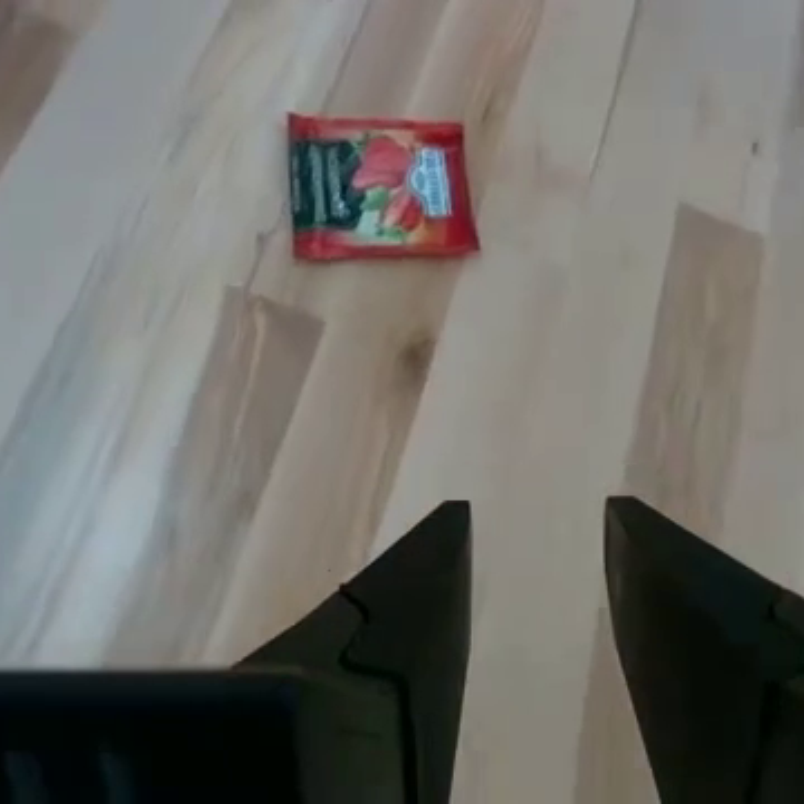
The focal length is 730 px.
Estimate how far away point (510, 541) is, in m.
0.274
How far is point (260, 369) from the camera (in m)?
0.270
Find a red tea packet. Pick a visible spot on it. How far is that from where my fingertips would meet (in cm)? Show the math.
Where the fingertips would meet: pixel (544, 535), depth ≈ 11.0 cm
Red tea packet: pixel (380, 204), depth ≈ 29.8 cm
Ahead = object depth − fingertip depth = 29.8 − 11.0 = 18.8 cm
Right of the fingertips ≈ -5.0 cm
Down from the fingertips ≈ -10.3 cm
Distance = √(ahead² + right² + down²) = √(18.8² + (-5.0)² + (-10.3)²) = 22.0 cm
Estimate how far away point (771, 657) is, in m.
0.061
